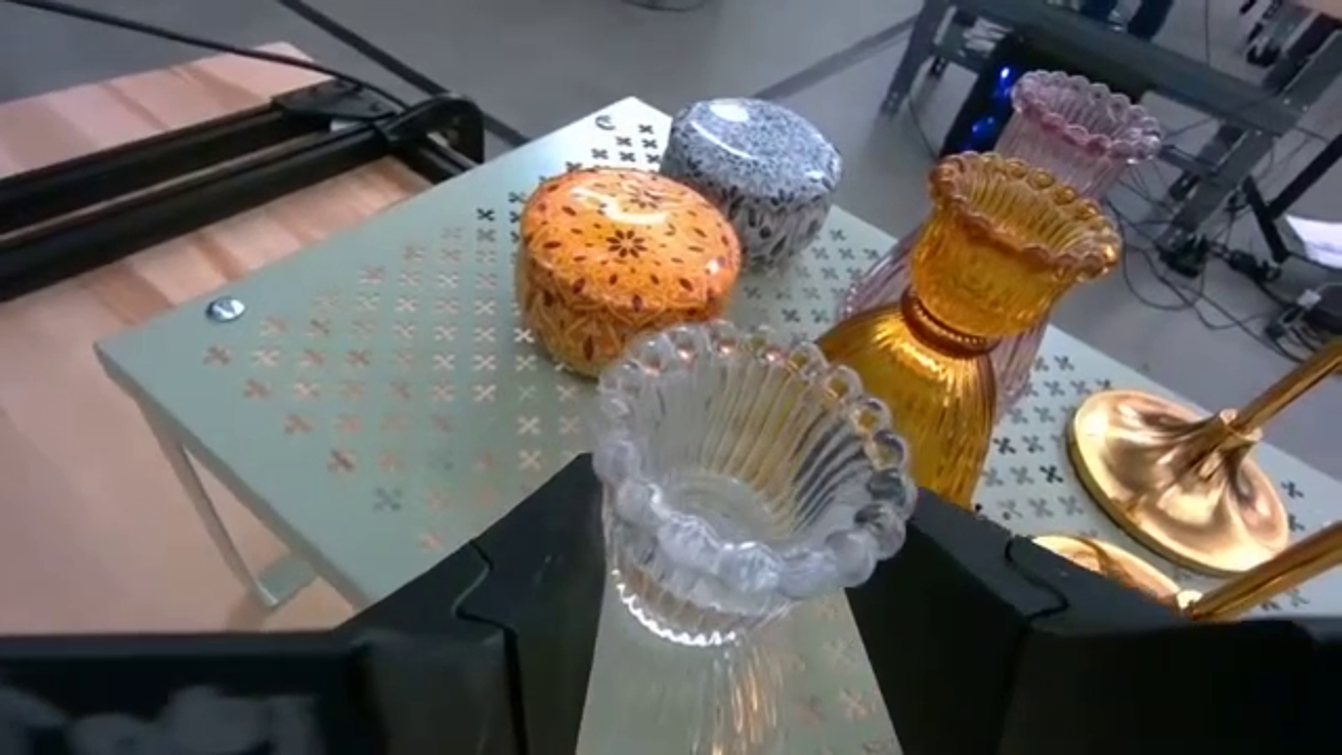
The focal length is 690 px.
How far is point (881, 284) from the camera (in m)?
0.230
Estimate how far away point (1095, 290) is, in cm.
230.9
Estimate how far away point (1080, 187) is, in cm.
17.4
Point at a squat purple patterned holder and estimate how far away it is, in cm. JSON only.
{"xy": [747, 156], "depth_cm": 22.6}
